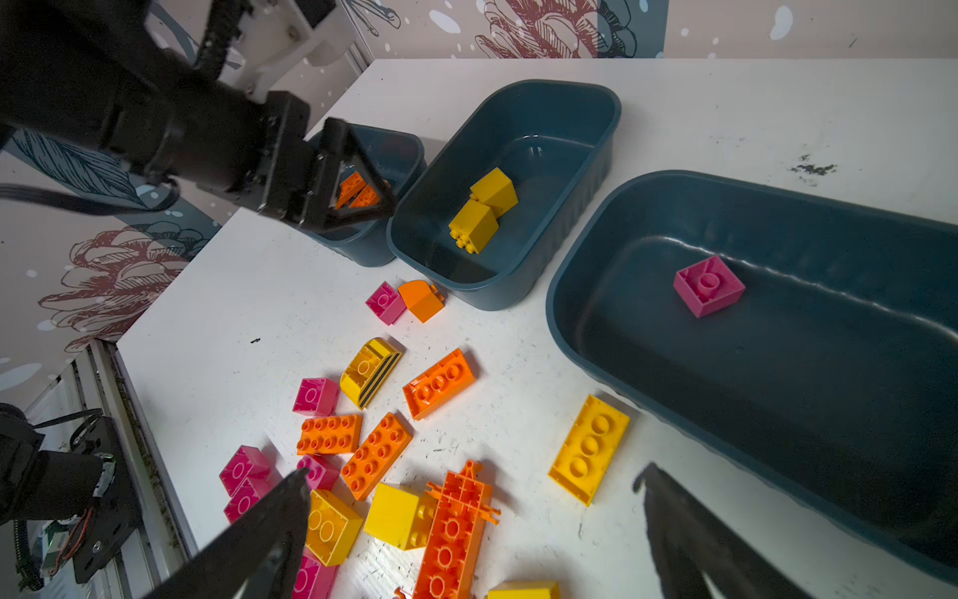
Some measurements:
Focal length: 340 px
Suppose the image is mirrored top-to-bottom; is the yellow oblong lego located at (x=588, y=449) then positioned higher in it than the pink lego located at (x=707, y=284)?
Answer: Yes
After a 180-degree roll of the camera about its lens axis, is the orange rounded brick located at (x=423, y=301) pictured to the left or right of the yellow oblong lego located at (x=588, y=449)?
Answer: Right
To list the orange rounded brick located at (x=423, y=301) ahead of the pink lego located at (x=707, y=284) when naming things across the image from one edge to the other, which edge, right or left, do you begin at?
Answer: Left
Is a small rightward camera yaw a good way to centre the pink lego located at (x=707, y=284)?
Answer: Yes
